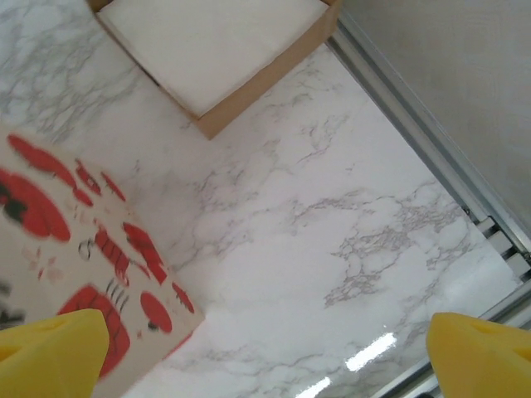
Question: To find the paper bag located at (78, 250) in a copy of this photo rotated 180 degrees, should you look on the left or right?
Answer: Right.

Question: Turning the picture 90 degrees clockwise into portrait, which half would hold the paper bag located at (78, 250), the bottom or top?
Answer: Top.

